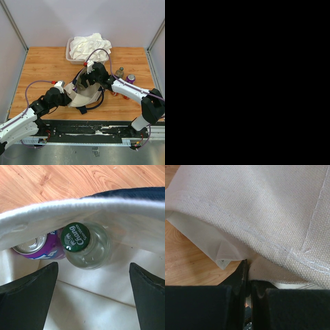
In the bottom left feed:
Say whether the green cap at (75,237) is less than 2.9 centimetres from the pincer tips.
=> no
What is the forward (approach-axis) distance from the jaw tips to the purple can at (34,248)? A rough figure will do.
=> 4 centimetres
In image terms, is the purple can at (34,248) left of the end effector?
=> yes
